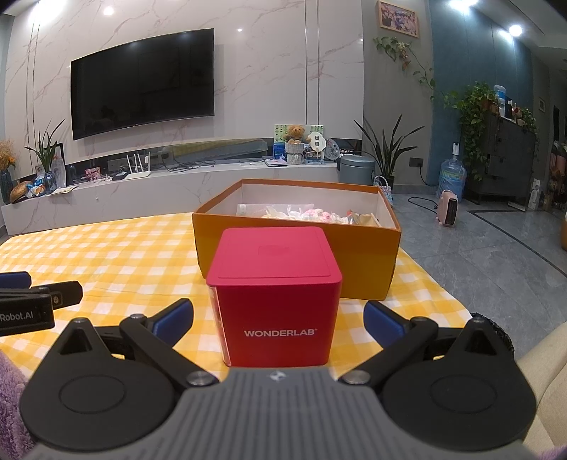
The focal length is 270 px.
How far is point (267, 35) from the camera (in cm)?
157.4
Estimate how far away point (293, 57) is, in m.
1.678
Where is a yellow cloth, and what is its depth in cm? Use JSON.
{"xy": [133, 265], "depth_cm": 44.9}
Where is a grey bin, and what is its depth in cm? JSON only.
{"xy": [357, 170], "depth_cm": 164.6}
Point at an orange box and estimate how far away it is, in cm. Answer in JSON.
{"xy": [365, 253], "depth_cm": 33.5}
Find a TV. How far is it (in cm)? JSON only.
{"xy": [156, 79], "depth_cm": 150.4}
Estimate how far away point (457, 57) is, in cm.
174.1
